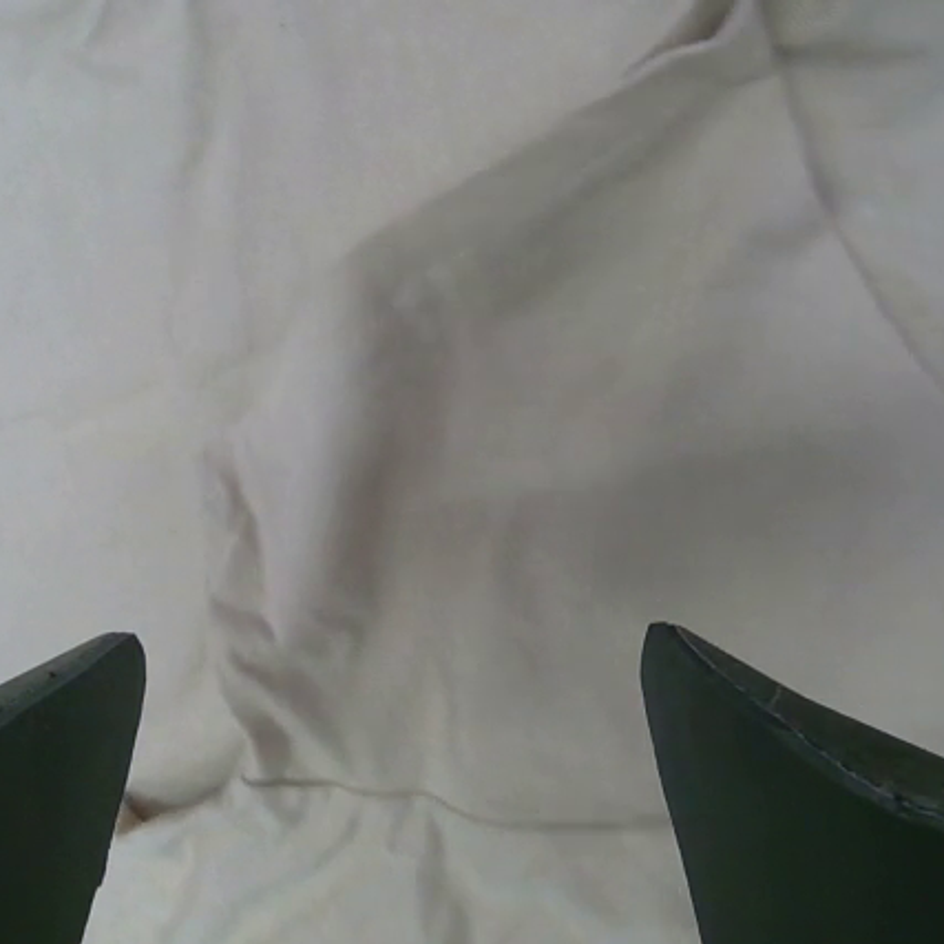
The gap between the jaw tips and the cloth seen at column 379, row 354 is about 9.3 cm.
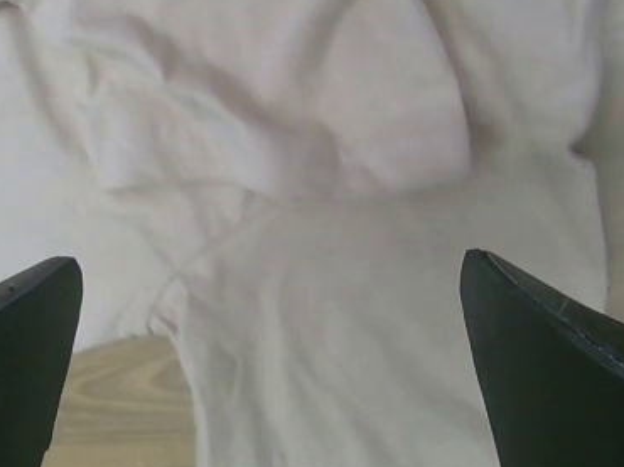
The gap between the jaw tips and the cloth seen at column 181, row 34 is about 15.7 cm.
